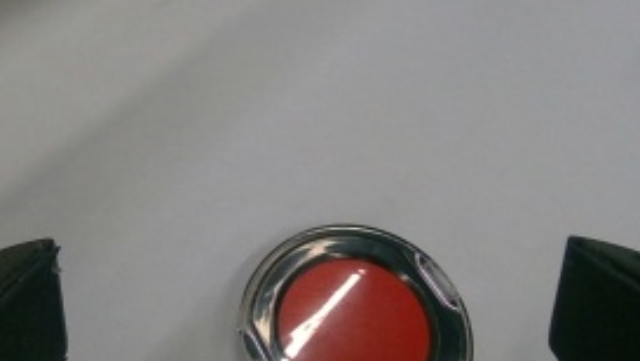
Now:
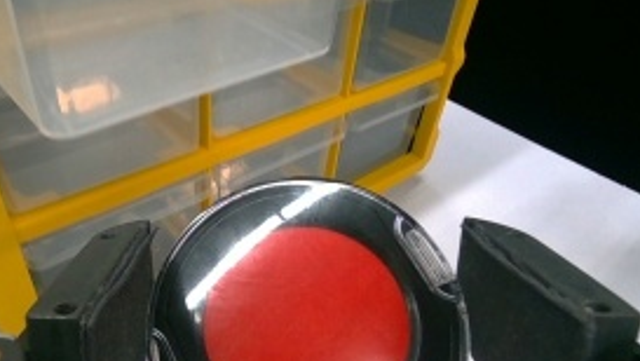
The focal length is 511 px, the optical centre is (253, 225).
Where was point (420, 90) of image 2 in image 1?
out of view
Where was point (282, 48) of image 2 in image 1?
out of view
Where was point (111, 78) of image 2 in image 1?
out of view
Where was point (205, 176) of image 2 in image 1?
out of view
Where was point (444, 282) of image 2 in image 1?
on the gripper
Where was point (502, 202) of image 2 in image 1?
out of view
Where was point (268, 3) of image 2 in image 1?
out of view
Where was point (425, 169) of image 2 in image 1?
out of view
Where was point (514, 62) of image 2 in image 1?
out of view
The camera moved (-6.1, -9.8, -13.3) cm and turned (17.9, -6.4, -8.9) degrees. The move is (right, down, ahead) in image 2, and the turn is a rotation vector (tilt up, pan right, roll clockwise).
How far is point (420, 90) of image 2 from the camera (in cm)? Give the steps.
Same point in image 1: out of view, so can't triangulate
Depth by eye: about 42.9 cm
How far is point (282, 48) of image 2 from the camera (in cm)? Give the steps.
Same point in image 1: out of view, so can't triangulate
Depth by eye: about 18.5 cm
